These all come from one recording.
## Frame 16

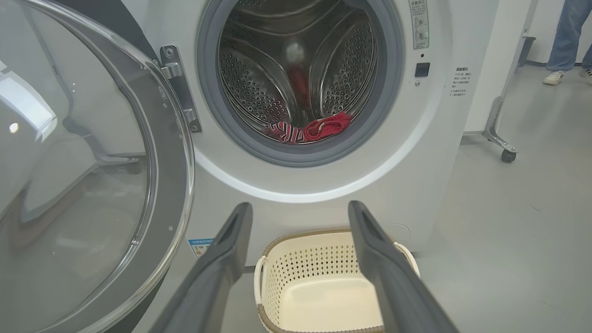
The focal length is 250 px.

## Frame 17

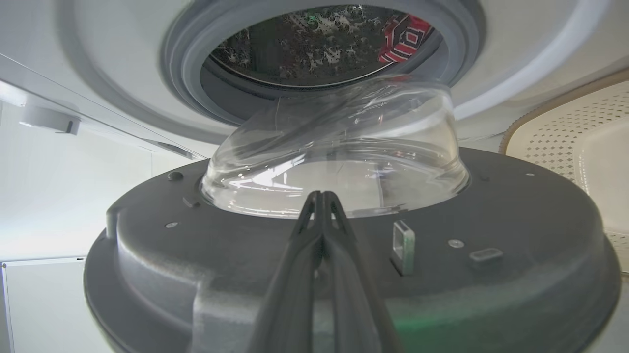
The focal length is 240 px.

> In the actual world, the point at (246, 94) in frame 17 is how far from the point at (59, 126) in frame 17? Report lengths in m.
0.210
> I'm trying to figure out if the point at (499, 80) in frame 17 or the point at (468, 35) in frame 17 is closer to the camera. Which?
point at (468, 35) in frame 17
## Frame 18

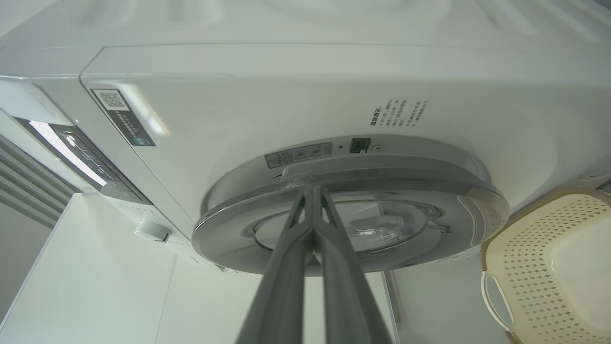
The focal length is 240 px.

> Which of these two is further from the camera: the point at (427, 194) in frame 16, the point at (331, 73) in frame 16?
point at (331, 73) in frame 16
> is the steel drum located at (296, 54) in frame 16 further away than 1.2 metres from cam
No.
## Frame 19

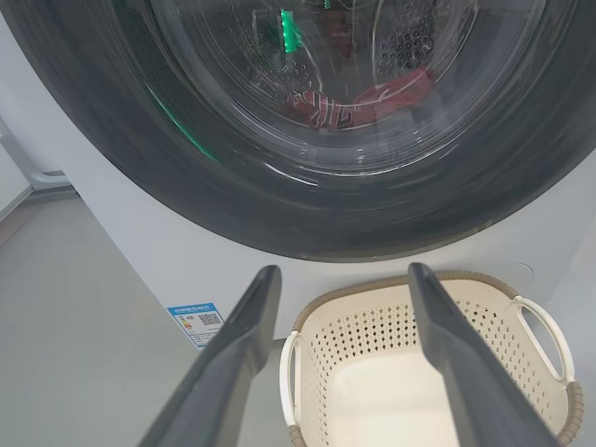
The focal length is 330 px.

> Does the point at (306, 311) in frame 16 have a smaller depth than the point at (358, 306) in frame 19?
No.
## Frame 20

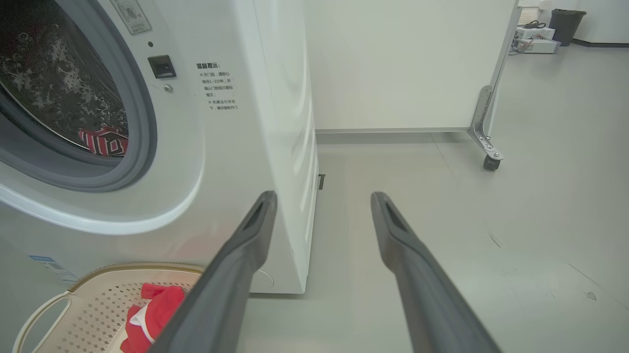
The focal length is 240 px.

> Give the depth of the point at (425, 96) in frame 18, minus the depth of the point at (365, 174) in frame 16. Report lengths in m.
-0.289
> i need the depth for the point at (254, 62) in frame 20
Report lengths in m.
0.225
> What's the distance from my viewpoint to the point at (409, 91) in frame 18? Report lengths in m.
0.190
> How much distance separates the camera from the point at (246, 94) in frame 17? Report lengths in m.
0.351
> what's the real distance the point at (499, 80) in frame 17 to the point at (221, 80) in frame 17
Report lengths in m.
0.331
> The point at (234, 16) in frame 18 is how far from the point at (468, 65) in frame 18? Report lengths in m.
0.221
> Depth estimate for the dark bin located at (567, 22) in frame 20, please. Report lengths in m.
1.793
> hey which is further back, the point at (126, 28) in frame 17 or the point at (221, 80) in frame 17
point at (221, 80) in frame 17
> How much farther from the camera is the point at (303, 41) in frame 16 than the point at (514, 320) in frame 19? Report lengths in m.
0.258
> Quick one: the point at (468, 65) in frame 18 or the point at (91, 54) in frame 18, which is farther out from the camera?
point at (468, 65) in frame 18
